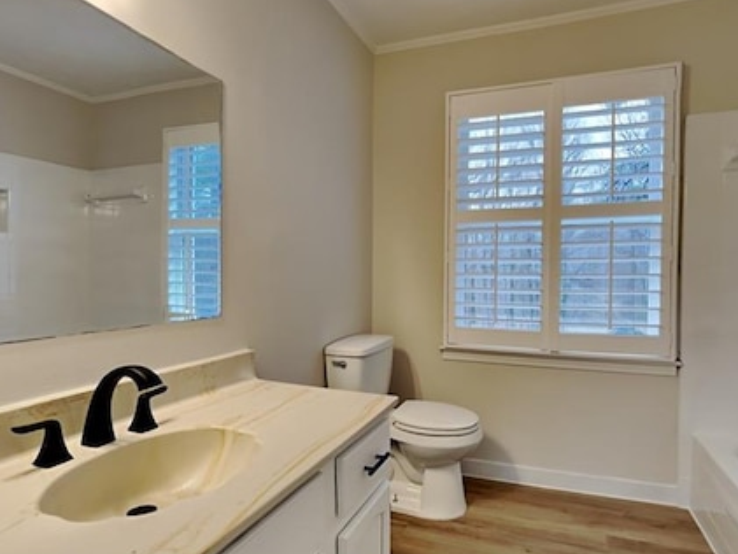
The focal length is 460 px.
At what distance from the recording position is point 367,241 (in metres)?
2.67

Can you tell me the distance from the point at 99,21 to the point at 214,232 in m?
0.60

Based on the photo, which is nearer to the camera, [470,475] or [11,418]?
[11,418]

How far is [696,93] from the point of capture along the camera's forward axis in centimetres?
210

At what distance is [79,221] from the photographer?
1.09 metres

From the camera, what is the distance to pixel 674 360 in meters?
2.14

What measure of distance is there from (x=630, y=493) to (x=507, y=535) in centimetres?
75

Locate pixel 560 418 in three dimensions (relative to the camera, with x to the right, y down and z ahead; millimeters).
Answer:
(996, 728, 2354)

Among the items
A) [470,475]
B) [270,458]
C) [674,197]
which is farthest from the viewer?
[470,475]

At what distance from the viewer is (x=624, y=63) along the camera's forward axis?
2208 mm

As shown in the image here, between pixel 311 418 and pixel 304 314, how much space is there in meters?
0.87

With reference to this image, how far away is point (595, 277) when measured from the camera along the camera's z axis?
7.31 feet

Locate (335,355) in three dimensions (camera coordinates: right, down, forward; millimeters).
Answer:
(-145, 356, 2143)

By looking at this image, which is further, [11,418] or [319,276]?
[319,276]

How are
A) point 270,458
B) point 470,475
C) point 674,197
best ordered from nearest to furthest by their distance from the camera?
point 270,458
point 674,197
point 470,475

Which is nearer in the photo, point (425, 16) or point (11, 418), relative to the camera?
point (11, 418)

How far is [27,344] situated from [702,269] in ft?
8.27

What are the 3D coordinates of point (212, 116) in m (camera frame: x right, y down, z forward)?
(-0.48, -0.50, 1.45)

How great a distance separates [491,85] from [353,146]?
0.82 m

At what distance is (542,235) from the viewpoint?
7.63 ft

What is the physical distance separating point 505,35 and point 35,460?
262cm

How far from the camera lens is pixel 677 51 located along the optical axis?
2.12 m

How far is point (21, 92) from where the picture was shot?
0.99m
